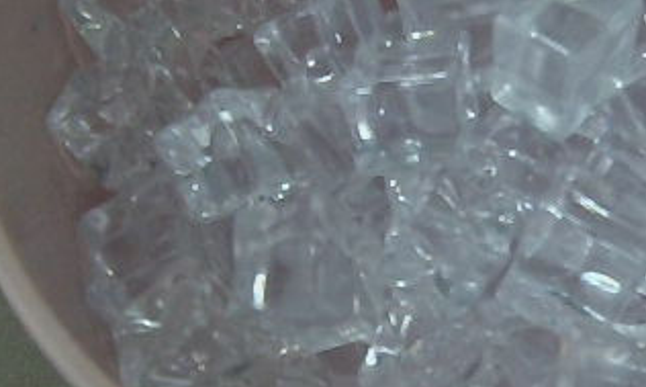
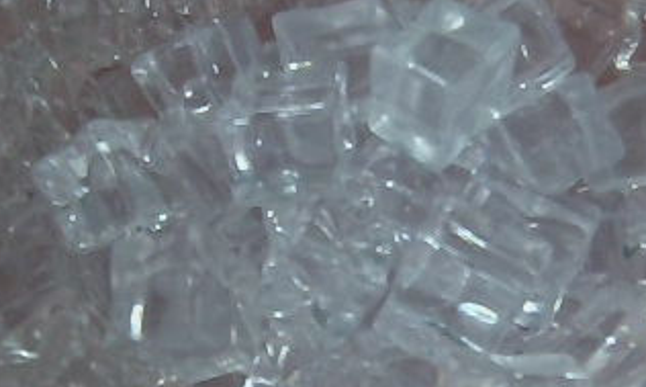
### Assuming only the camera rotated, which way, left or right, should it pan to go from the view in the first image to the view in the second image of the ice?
right

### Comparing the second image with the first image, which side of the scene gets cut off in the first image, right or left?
right

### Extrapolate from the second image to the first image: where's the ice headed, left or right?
right

